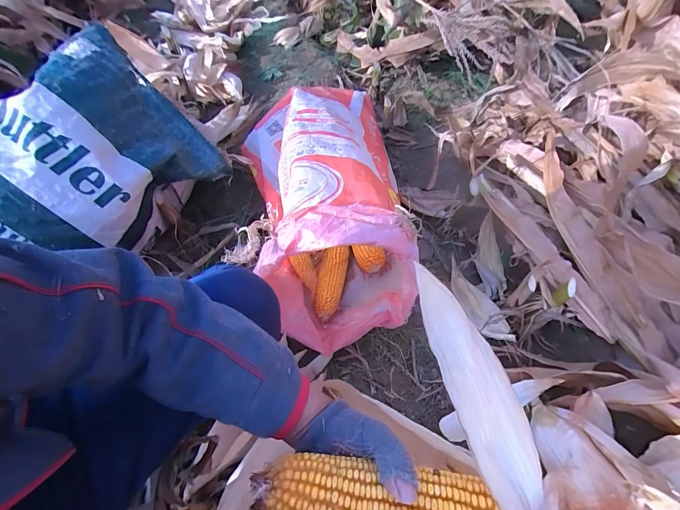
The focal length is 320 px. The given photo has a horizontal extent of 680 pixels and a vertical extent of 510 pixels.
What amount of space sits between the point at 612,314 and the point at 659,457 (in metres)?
0.25

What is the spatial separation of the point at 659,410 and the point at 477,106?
2.446 feet

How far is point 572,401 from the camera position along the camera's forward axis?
574 mm

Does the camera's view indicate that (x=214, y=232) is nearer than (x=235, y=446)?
No

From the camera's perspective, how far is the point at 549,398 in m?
0.63

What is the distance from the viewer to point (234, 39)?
1.70m

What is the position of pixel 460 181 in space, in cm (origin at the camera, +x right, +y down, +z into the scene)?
(37.1, -22.6, 99.9)

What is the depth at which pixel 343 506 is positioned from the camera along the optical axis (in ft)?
0.76

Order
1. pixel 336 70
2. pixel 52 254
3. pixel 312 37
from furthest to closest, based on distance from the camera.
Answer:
pixel 312 37, pixel 336 70, pixel 52 254

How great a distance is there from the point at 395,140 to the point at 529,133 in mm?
428

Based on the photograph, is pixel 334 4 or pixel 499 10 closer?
pixel 499 10

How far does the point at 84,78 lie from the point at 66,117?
119mm

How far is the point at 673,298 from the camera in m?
0.51

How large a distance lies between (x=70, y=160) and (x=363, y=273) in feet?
2.09

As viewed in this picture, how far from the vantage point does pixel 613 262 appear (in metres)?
0.68

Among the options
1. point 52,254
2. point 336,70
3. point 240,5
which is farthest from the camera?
point 240,5

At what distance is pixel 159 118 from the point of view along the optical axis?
76.9 centimetres

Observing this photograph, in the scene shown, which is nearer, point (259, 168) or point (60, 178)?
point (60, 178)

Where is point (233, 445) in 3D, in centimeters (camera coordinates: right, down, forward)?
(-19.9, 35.3, 60.3)

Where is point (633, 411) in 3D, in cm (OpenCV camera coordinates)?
(52.8, 28.0, 58.2)

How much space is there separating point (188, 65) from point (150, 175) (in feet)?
2.80

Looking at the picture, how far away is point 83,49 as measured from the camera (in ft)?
2.32

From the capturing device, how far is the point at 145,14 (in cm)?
193.4
